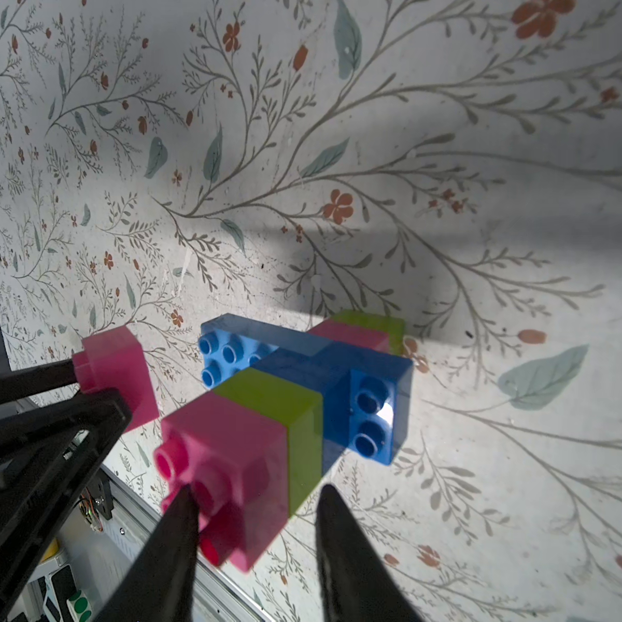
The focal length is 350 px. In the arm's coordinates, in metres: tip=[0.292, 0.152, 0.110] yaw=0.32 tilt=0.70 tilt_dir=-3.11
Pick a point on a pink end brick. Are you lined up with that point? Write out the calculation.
Pink end brick: at (223, 450)
Spot straight below the gripper: (264, 503)
Gap right in the picture ≈ -0.006 m
Gap up in the picture ≈ 0.019 m
Picture right, in the arm's axes = (cos(yaw), sin(yaw)) = (cos(0.32), sin(0.32)) = (0.949, 0.315)
Picture up, in the arm's axes = (-sin(yaw), cos(yaw)) = (-0.315, 0.949)
Move = gap right · picture right + gap up · picture up = -0.006 · (0.949, 0.315) + 0.019 · (-0.315, 0.949) = (-0.012, 0.016) m
Goal = tip + move = (0.292, 0.152) + (-0.012, 0.016) = (0.280, 0.168) m
Length of the move = √((-0.012)² + 0.016²) = 0.02000 m
Lined up (within 0.02 m)? 0.02000 ≥ 0.02, so no
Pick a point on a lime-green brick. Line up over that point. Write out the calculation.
Lime-green brick: at (282, 400)
Spot straight below the gripper: (264, 503)
Gap right in the picture ≈ -0.007 m, ignoring height (the point only appears right of the landing spot because of the viewpoint)
Gap up in the picture ≈ 0.020 m
Picture right, in the arm's axes = (cos(yaw), sin(yaw)) = (cos(0.32), sin(0.32)) = (0.949, 0.315)
Picture up, in the arm's axes = (-sin(yaw), cos(yaw)) = (-0.315, 0.949)
Move = gap right · picture right + gap up · picture up = -0.007 · (0.949, 0.315) + 0.020 · (-0.315, 0.949) = (-0.013, 0.017) m
Goal = tip + move = (0.292, 0.152) + (-0.013, 0.017) = (0.279, 0.169) m
Length of the move = √((-0.013)² + 0.017²) = 0.021 m
Already lined up (within 0.02 m)? 0.021 ≥ 0.02, so no
